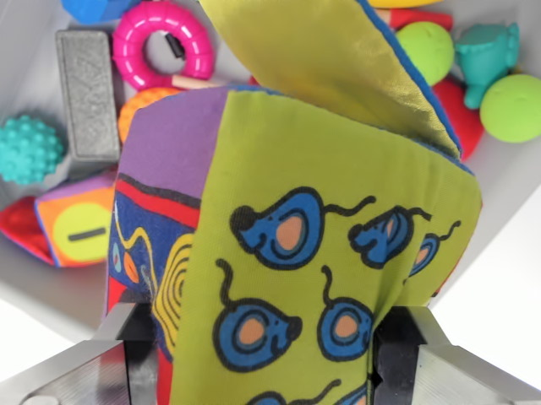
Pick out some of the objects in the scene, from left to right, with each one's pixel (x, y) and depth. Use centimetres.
- teal spiky ball: [30, 150]; 42.2 cm
- gray rectangular block: [84, 61]; 42.0 cm
- pink ring toy: [134, 28]; 40.5 cm
- orange ball: [144, 98]; 40.8 cm
- lime green ball: [429, 46]; 38.5 cm
- red ball: [467, 124]; 41.7 cm
- teal rubber toy: [486, 54]; 39.0 cm
- lime green ball: [510, 111]; 38.3 cm

